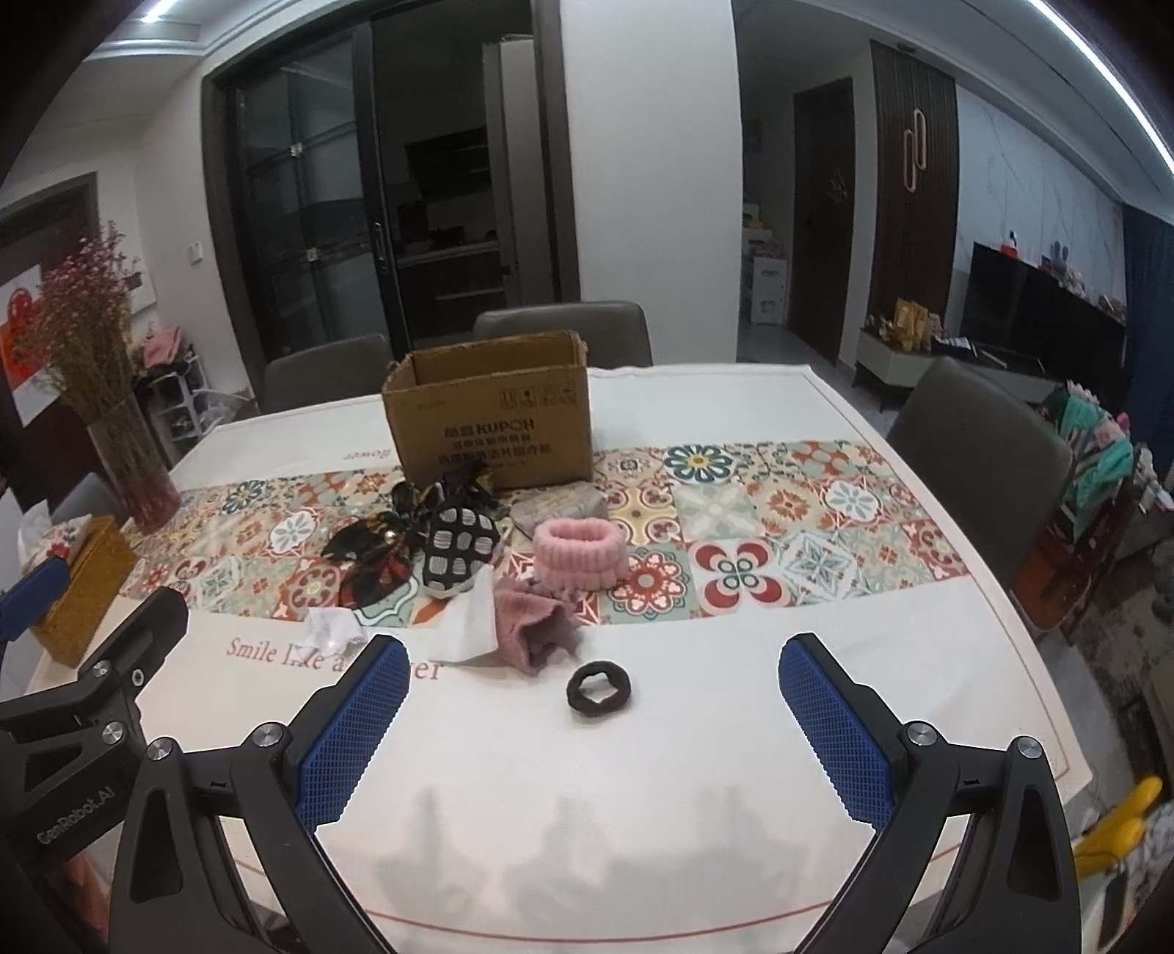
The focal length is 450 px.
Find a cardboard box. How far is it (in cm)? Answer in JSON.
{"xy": [507, 402], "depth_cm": 47.3}
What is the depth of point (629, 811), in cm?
25.9
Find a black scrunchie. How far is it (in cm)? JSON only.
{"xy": [617, 677], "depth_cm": 32.6}
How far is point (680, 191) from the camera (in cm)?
126.1
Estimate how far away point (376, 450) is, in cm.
66.4
